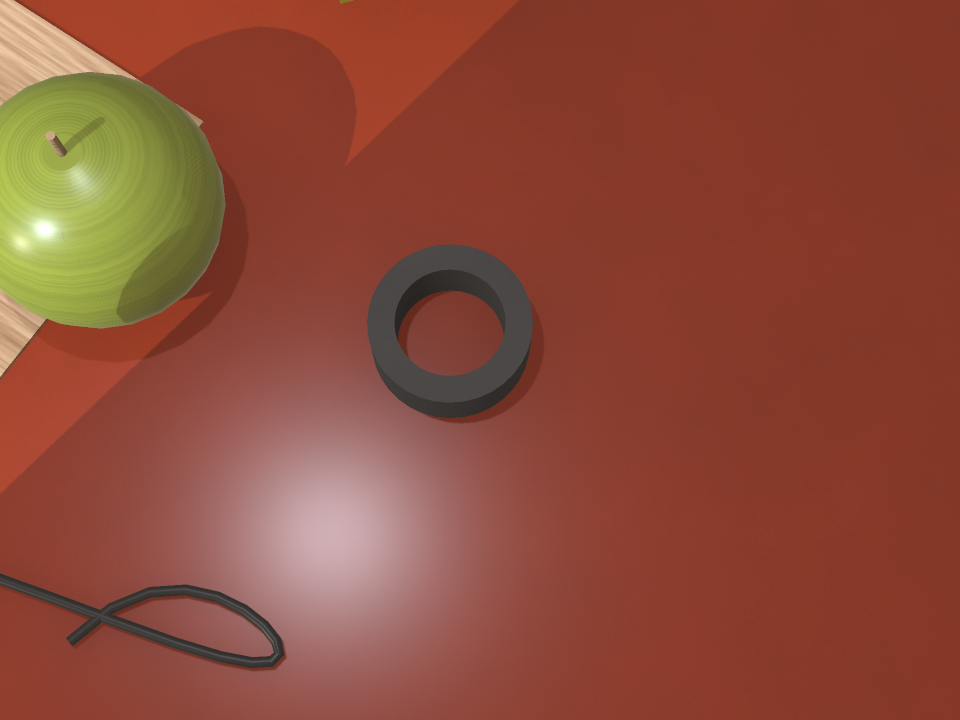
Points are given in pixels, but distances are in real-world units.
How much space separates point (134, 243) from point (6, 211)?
3.3 centimetres

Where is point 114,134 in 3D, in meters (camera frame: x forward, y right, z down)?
(0.357, -0.096, -0.059)

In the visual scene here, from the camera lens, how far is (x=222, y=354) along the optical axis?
409 millimetres

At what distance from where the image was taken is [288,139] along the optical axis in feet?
1.406

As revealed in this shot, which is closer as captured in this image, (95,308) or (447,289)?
(95,308)

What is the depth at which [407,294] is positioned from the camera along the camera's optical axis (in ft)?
1.310

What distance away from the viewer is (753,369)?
409 mm

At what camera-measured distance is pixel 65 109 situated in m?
0.359

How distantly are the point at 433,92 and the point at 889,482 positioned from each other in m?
0.184

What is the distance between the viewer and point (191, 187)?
0.368 metres

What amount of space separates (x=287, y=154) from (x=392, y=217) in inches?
1.55

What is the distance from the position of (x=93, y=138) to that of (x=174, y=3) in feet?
0.339

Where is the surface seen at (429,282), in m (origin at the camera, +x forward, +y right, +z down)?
(0.404, -0.015, -0.023)

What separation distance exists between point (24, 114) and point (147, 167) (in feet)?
0.117

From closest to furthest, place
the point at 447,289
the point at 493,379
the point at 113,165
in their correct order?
the point at 113,165
the point at 493,379
the point at 447,289

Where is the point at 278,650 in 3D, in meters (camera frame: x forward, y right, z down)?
(0.381, -0.056, 0.081)

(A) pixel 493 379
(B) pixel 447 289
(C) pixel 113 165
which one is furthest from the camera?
(B) pixel 447 289

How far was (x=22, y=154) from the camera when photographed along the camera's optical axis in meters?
0.355

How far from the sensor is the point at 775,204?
0.423 metres

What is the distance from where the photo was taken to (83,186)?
35.2 centimetres

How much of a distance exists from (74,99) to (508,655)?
0.193 metres
